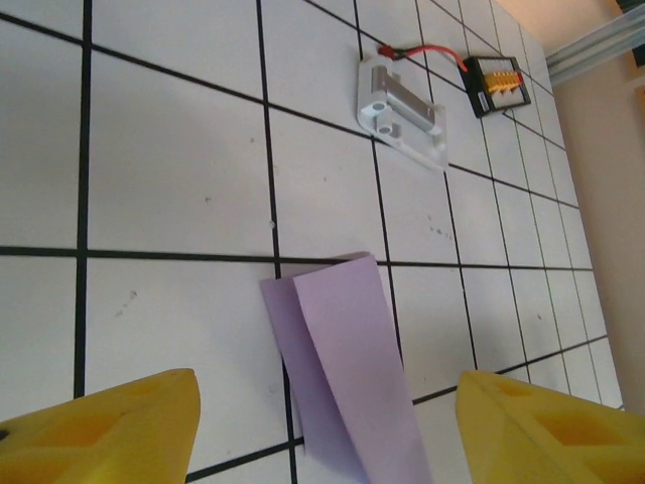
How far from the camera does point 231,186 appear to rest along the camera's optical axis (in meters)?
0.221

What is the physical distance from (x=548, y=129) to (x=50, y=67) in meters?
0.658

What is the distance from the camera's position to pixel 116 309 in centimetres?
17.1

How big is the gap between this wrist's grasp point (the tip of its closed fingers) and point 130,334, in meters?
0.115

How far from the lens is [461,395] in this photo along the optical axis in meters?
0.092

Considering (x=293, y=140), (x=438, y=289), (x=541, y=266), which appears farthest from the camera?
(x=541, y=266)

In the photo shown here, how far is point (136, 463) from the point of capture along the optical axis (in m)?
0.064

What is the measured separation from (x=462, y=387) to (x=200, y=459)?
141 mm

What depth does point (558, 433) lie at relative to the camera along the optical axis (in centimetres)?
7.3

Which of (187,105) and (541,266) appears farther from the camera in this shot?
(541,266)

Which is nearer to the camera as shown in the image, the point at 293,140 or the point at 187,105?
the point at 187,105

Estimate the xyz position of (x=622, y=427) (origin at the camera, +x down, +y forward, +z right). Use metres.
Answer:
(0.030, 0.065, 0.050)

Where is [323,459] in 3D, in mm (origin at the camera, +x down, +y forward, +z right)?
(121, 223, 1)

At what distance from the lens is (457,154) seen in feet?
1.317

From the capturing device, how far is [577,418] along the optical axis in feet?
0.231

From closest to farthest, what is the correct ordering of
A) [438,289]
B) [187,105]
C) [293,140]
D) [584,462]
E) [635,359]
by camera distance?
[584,462], [187,105], [293,140], [438,289], [635,359]

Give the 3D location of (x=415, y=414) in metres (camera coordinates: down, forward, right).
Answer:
(0.121, 0.281, 0.067)

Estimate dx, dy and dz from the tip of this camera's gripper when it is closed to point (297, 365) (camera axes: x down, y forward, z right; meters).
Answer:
(0.034, 0.132, -0.014)

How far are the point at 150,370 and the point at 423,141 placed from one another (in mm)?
271

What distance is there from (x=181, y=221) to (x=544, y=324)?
1.419 ft

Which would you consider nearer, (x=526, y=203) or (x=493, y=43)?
(x=526, y=203)

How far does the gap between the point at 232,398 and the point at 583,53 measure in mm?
806

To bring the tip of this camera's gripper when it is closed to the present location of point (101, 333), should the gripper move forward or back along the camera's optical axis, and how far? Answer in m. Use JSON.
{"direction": "forward", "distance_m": 0.071}

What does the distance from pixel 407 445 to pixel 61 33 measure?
306 millimetres

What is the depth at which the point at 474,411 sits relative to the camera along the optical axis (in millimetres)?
84

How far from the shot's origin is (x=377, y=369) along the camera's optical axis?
0.266 m

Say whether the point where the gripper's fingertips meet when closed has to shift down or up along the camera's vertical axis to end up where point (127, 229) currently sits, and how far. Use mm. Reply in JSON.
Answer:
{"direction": "up", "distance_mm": 41}
